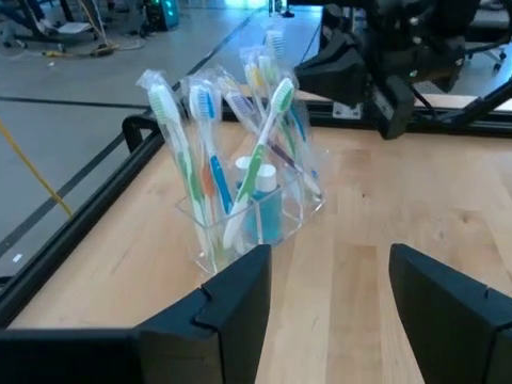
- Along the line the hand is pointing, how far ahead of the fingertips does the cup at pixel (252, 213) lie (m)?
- about 0.226 m
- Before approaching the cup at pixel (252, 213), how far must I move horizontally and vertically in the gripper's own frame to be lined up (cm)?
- left by 5.6 cm, down by 8.2 cm
